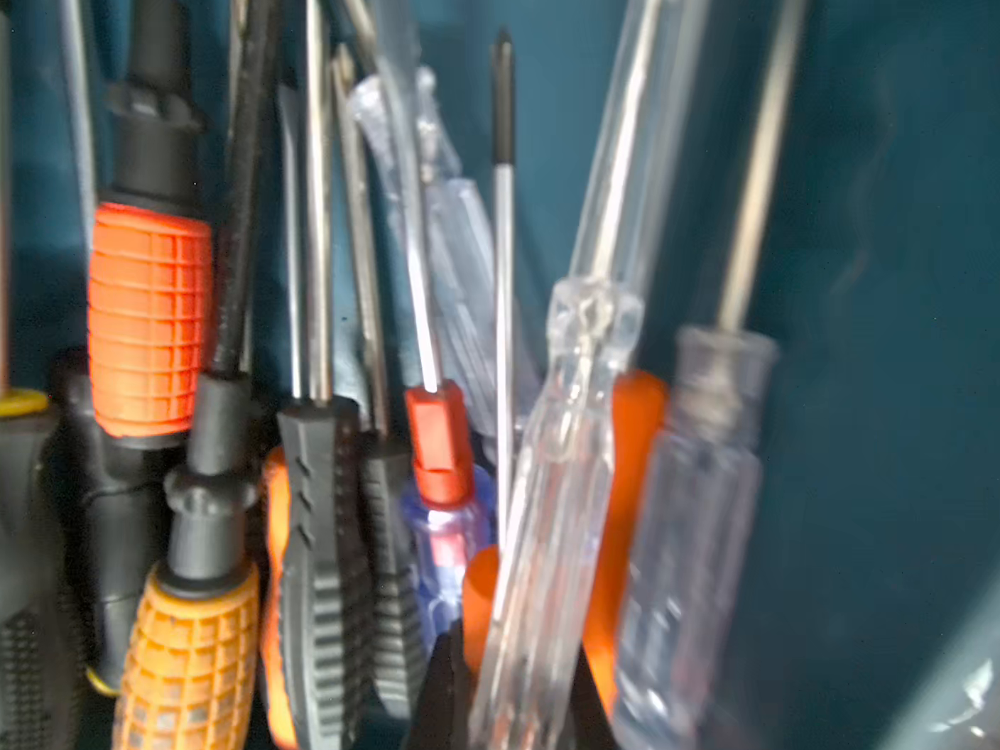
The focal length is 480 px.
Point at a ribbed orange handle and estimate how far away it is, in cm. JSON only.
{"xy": [152, 250], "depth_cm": 8.3}
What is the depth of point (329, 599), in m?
0.102
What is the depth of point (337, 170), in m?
0.089
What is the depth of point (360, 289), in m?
0.094
